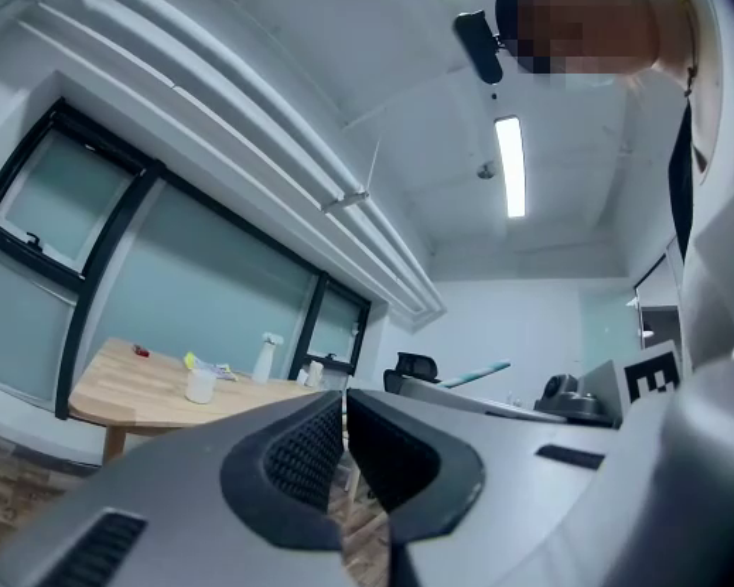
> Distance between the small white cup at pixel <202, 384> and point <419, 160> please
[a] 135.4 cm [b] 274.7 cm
b
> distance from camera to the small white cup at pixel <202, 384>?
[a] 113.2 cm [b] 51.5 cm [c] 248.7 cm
b
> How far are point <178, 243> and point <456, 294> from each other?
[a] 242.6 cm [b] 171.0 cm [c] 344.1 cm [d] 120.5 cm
c
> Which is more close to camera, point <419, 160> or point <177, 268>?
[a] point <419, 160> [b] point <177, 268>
b
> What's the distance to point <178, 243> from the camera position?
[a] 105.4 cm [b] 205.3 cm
a
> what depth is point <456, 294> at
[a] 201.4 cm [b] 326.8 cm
b
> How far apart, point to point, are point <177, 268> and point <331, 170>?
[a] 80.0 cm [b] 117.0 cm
b
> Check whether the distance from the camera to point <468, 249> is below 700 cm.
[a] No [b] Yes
b
